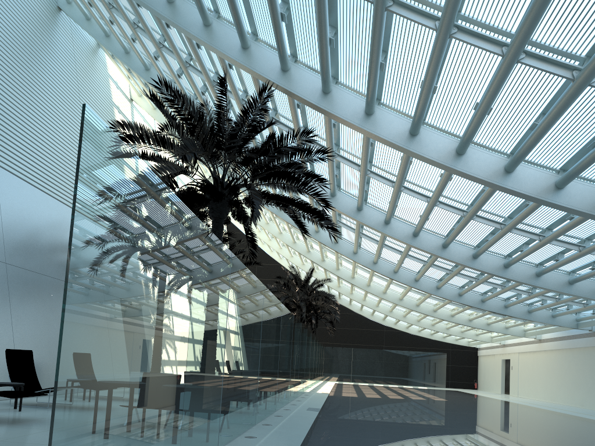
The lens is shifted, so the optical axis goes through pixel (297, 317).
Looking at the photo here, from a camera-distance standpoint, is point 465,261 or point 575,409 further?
point 575,409

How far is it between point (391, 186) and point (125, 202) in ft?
33.7

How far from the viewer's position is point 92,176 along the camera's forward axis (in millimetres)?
3112

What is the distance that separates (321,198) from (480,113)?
3215 millimetres

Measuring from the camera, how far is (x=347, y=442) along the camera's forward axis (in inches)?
328

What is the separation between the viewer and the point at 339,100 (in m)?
9.91

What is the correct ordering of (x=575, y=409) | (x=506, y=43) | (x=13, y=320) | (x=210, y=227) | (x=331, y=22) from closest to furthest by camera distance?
(x=506, y=43)
(x=331, y=22)
(x=13, y=320)
(x=575, y=409)
(x=210, y=227)

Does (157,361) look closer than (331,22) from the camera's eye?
Yes

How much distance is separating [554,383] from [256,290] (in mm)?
21184

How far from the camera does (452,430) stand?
36.0ft

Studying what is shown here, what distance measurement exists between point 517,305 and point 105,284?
67.4ft

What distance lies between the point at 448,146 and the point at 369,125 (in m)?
1.56

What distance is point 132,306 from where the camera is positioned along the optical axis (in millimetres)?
3783

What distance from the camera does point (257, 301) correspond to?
9006 mm

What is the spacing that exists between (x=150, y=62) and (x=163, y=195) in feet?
50.4

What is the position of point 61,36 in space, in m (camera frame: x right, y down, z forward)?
(-8.13, -9.68, 17.45)

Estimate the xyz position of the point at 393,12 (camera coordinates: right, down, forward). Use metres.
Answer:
(1.32, -4.18, 6.94)

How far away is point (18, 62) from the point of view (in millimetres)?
14431

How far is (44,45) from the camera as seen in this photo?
1609cm

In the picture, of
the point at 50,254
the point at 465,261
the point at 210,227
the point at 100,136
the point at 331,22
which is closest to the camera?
the point at 100,136

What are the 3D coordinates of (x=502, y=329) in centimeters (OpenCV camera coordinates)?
(1088, 66, 2691)

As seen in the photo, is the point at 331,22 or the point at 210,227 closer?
the point at 331,22

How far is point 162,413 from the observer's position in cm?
453
